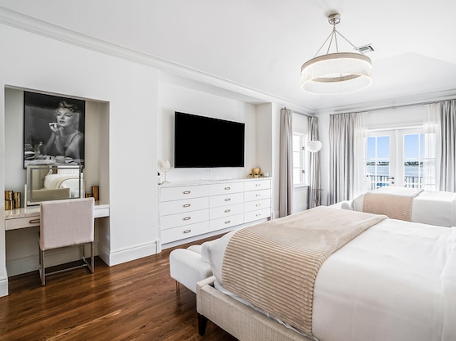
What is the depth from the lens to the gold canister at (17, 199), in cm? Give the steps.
Edge pixels: (16, 191), (16, 208)
Real span across the line of sight ≈ 17.9 cm
Span in the image = 208 - 191 = 17 px
Focal length ≈ 250 px
Distance = focal length × real span / span in the image = 250 × 17.9 / 17 = 263.2 cm
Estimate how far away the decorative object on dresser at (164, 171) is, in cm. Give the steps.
Edge pixels: (164, 159), (164, 183)
Real span across the line of sight ≈ 35.9 cm
Span in the image = 183 - 159 = 24 px
Distance = focal length × real span / span in the image = 250 × 35.9 / 24 = 374.0 cm
